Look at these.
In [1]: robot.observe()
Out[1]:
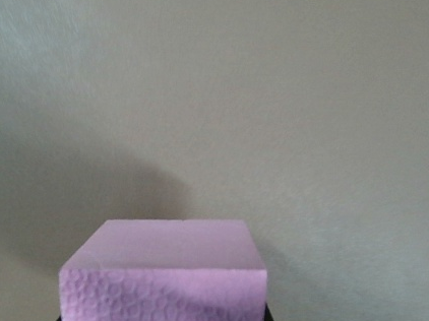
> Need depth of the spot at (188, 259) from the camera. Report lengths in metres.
0.123
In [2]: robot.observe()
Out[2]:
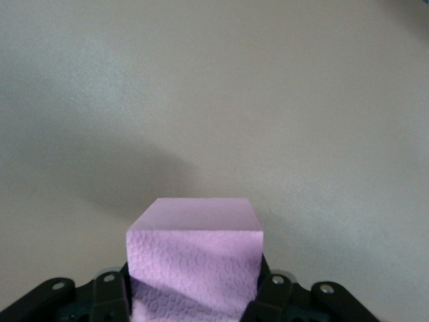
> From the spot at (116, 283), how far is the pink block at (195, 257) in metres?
0.035
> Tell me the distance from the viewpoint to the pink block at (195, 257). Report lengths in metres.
0.116
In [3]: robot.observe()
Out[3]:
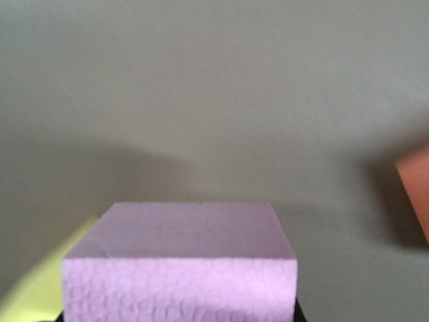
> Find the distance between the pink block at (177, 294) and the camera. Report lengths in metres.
0.116
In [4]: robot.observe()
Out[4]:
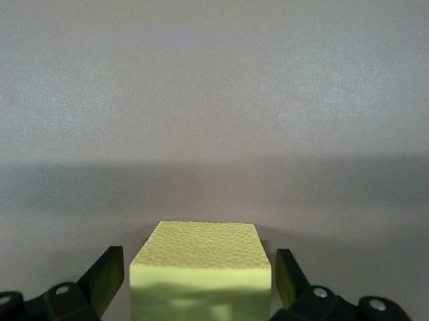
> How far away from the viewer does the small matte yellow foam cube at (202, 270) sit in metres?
0.107
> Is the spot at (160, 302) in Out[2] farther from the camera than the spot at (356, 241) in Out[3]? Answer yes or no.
No.
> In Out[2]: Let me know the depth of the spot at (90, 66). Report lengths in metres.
0.249
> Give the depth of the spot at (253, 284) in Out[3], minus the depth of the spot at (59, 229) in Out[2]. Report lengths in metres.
-0.140
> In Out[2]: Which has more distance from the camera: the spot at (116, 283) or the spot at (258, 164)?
spot at (258, 164)
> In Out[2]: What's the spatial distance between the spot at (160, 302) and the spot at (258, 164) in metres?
0.172
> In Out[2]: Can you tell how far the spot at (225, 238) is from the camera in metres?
0.116
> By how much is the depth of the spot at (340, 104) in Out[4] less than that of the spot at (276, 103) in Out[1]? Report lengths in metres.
0.073
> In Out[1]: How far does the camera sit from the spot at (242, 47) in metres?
0.223
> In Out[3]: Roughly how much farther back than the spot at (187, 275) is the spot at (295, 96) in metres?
0.126
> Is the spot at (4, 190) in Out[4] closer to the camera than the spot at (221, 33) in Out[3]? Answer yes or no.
Yes.
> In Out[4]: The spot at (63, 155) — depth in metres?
0.160
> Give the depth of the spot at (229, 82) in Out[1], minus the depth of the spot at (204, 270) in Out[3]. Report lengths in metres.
0.108
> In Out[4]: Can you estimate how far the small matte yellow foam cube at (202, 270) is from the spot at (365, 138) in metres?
0.123
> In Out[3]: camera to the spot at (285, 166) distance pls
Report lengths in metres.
0.249
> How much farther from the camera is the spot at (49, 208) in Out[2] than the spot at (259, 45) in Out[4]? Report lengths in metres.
0.104
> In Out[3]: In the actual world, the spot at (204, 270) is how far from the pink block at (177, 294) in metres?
0.009
